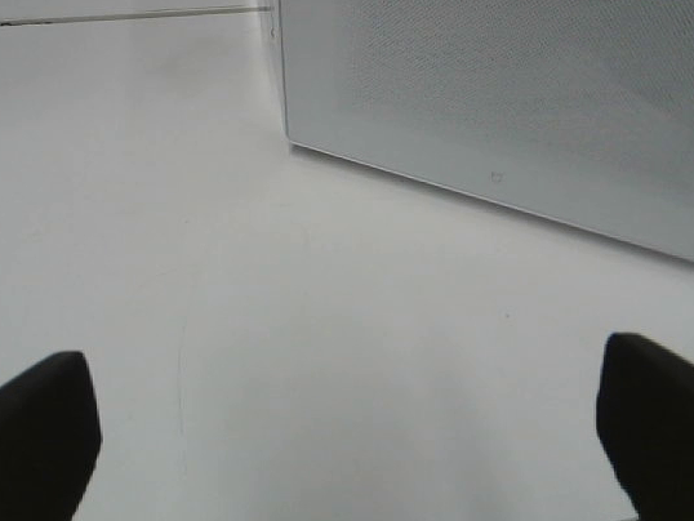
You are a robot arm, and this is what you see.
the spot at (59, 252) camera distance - 43.5 centimeters
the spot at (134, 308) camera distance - 40.6 centimeters
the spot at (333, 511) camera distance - 32.8 centimeters
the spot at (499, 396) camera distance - 37.0 centimeters
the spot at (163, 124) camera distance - 52.5 centimeters
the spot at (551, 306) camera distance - 41.0 centimeters
